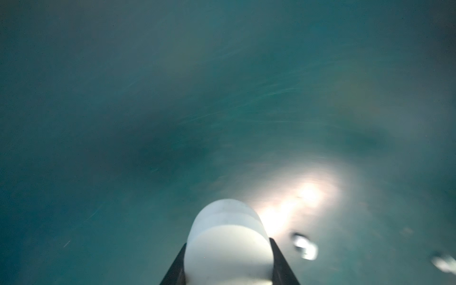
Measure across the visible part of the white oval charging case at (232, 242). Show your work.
True size ≈ 3.8 cm
Edges: (187, 242), (269, 242)
Size in the image = 269 − 187 = 82 px
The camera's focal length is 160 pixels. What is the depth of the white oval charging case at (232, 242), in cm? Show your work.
Distance from the camera = focal length × true size / size in the image = 160 × 3.8 / 82 = 7.4 cm
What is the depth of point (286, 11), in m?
0.182
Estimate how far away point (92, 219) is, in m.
0.178
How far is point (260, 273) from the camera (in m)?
0.074
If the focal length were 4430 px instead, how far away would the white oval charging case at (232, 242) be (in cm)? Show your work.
Distance from the camera = focal length × true size / size in the image = 4430 × 3.8 / 82 = 205.3 cm
